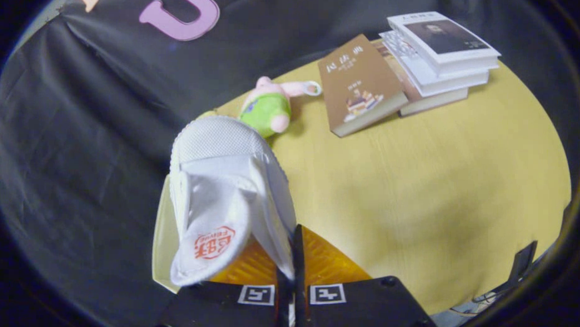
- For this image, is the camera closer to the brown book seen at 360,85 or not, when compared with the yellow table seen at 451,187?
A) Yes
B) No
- B)
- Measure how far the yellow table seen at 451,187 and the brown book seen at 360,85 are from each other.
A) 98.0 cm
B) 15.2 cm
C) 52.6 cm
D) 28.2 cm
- D)
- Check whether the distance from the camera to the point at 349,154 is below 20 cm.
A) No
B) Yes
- A)
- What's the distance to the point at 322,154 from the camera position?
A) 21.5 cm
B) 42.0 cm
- B)
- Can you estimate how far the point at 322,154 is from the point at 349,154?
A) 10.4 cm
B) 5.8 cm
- B)
